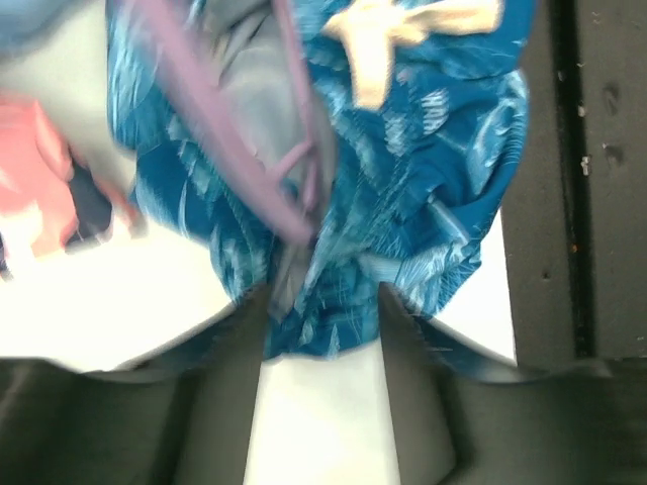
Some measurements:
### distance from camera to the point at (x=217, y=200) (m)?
0.211 meters.

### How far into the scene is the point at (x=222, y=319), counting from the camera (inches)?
4.2 inches.

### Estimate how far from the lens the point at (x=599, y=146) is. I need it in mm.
198 millimeters.

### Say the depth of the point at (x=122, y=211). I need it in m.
0.263 meters.

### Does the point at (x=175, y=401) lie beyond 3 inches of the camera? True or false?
False.

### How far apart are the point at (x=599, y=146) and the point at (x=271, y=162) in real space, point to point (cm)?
16.6 centimeters.

